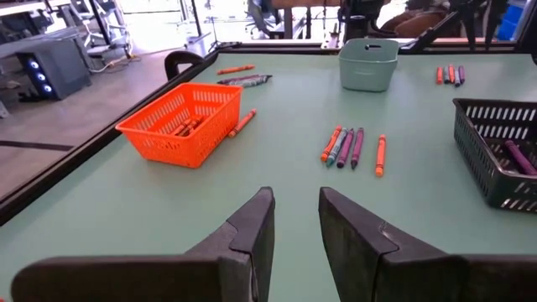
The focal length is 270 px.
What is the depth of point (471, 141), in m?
0.302
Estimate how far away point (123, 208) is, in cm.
29.6
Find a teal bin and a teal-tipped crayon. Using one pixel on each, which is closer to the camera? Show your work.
Teal bin: pixel (372, 79), depth ≈ 48.4 cm
Teal-tipped crayon: pixel (336, 148), depth ≈ 34.6 cm
Compare the depths: 34.6 < 48.4
Closer: teal-tipped crayon
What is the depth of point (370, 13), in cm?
60.2
